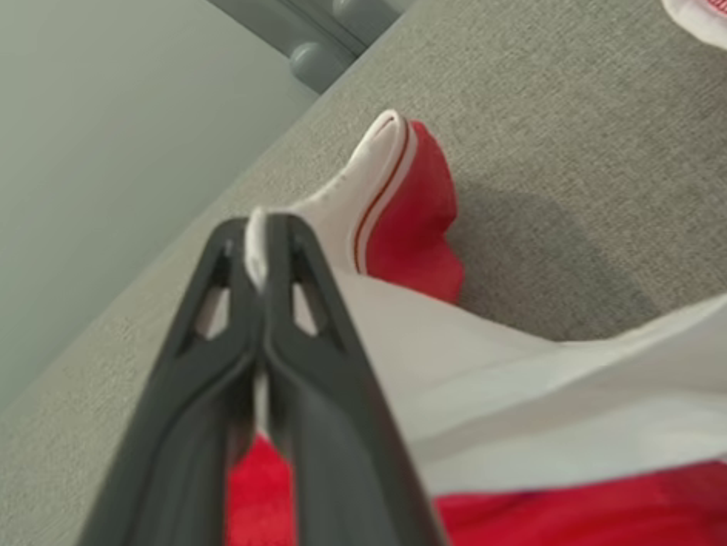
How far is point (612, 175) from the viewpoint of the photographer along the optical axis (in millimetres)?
233

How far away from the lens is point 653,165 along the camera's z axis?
0.23m

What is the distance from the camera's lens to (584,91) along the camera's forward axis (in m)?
0.25

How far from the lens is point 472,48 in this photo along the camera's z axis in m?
0.30

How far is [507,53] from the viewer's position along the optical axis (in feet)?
0.93

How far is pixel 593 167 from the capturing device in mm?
239

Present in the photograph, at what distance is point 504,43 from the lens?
0.29 m

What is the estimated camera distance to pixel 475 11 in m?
0.31

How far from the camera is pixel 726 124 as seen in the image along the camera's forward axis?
218mm
